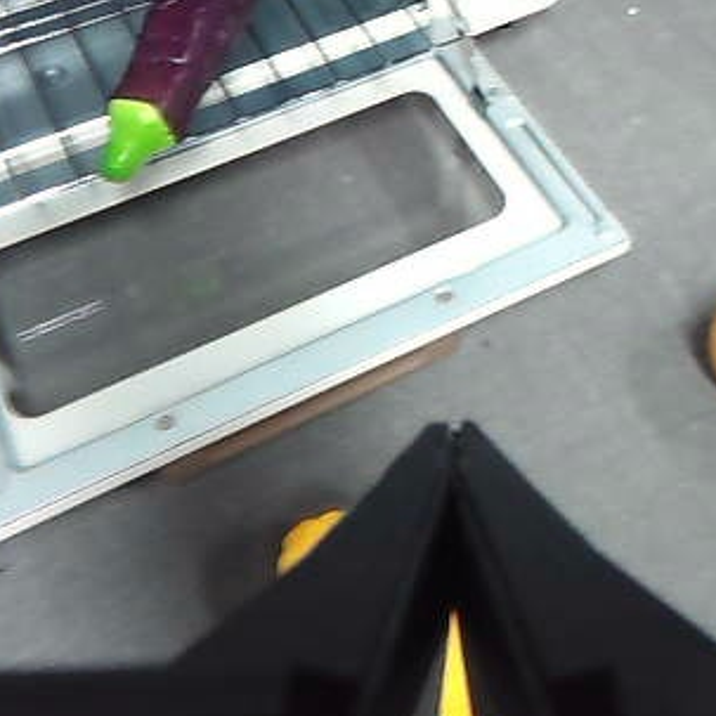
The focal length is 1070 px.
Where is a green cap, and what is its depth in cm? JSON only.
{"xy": [140, 133], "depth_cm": 42.9}
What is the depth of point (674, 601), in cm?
42.1
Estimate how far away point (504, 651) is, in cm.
8.8
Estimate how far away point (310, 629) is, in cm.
8.3
